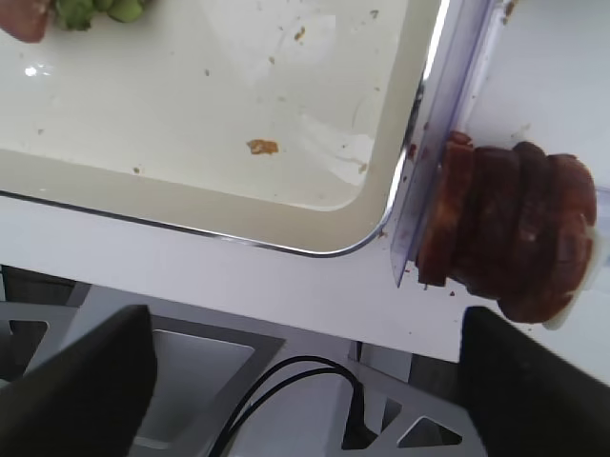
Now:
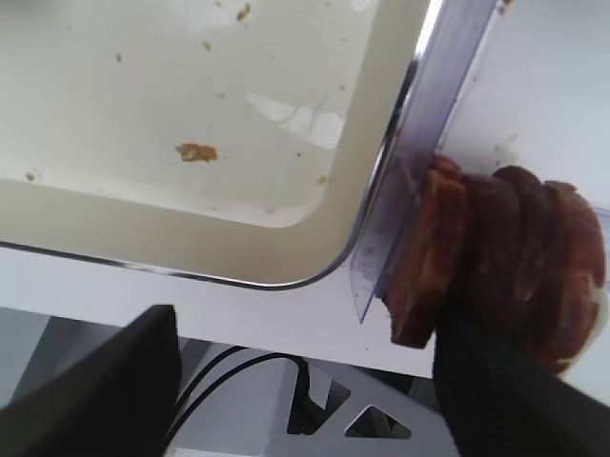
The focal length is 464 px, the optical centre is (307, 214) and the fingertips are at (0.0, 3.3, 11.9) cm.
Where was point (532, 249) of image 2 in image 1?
[532, 198]
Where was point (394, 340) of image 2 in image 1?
[420, 279]
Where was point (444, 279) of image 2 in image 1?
[455, 215]
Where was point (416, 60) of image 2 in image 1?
[431, 53]
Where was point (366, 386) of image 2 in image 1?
[417, 399]
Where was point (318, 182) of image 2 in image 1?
[360, 170]
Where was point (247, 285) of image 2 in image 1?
[302, 253]
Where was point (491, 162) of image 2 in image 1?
[508, 146]
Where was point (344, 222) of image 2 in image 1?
[380, 196]
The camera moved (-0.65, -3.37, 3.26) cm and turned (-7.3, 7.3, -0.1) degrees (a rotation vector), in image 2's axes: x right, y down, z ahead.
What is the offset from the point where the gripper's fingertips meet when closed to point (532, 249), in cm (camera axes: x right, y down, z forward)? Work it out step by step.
Same point in image 1: (532, 198)
Lens distortion: small
Without the rotation = (532, 198) rotated by (7.3, -7.3, 0.1) degrees = (465, 141)
Shift in y = 141 − 249 = -108 px
Pixels from centre = 141 − 214 = -73 px
Depth = (focal length × move down − pixels from centre × move ahead) ÷ shift = (464 × (-3.37) − (-73) × 3.26) ÷ (-108) = (-1563.68 − (-237.98)) ÷ (-108) = -1325.7 ÷ (-108) = 12.3 cm
Right of the camera = (x − centre x) × depth ÷ focal length = (532 − 307) × 12.3 ÷ 464 = 6.0 cm
Down from the camera = (y − centre y) × depth ÷ focal length = (249 − 214) × 12.3 ÷ 464 = 0.9 cm
Offset = (right, down, depth) − fingertips = (6.0, 0.9, 12.3) − (0.0, 3.3, 11.9) = (6.0, -2.4, 0.4) cm
If I closed now, would that point be between the fingertips? no
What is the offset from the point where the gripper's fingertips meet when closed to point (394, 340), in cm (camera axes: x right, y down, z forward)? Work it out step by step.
Same point in image 1: (420, 279)
Lens distortion: small
Without the rotation = (420, 279) rotated by (7.3, -7.3, 0.1) degrees = (358, 219)
Shift in y = 219 − 340 = -121 px
Pixels from centre = 219 − 214 = 5 px
Depth = (focal length × move down − pixels from centre × move ahead) ÷ shift = (464 × (-3.37) − 5 × 3.26) ÷ (-121) = (-1563.68 − 16.3) ÷ (-121) = -1579.98 ÷ (-121) = 13.1 cm
Right of the camera = (x − centre x) × depth ÷ focal length = (394 − 307) × 13.1 ÷ 464 = 2.5 cm
Down from the camera = (y − centre y) × depth ÷ focal length = (340 − 214) × 13.1 ÷ 464 = 3.6 cm
Offset = (right, down, depth) − fingertips = (2.5, 3.6, 13.1) − (0.0, 3.3, 11.9) = (2.5, 0.3, 1.2) cm
If I closed now, would that point be between the fingertips? maybe
